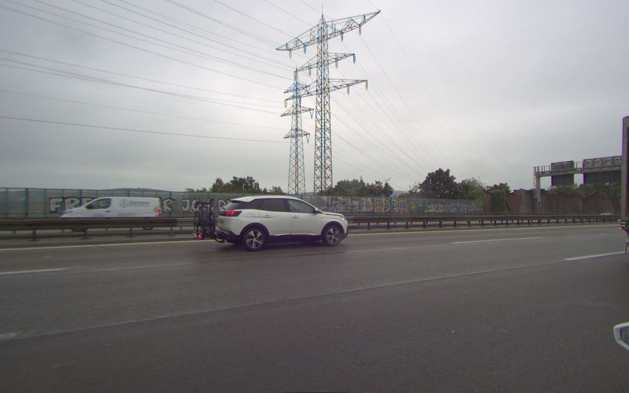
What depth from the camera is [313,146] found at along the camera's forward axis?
66150 mm

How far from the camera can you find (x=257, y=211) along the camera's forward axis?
9565mm

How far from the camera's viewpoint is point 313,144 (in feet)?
217

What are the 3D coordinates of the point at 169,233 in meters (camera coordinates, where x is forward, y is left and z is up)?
(8.21, 3.75, -0.84)

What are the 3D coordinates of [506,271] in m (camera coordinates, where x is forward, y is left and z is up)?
(7.05, -4.14, -1.53)

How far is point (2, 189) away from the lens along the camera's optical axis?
2485cm

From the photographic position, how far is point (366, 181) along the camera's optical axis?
168 ft

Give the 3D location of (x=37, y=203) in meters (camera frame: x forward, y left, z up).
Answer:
(25.80, 22.32, -0.38)

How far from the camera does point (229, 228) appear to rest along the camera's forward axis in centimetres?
901

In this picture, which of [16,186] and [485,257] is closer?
[485,257]

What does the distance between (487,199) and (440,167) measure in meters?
10.1

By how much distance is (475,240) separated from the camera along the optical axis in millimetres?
12552

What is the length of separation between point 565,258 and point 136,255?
1161cm

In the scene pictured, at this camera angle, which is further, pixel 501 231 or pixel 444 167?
pixel 444 167

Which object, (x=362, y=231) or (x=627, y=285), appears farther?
(x=362, y=231)

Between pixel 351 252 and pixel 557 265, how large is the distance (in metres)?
5.09

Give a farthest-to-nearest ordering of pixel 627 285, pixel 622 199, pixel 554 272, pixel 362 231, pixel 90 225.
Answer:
pixel 362 231 → pixel 90 225 → pixel 622 199 → pixel 554 272 → pixel 627 285

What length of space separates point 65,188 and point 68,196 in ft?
2.19

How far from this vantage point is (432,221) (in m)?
20.1

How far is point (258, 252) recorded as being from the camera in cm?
909

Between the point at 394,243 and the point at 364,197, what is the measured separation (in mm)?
30207

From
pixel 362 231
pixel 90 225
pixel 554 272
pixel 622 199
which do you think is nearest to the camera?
pixel 554 272

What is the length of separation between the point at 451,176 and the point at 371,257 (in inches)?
2122
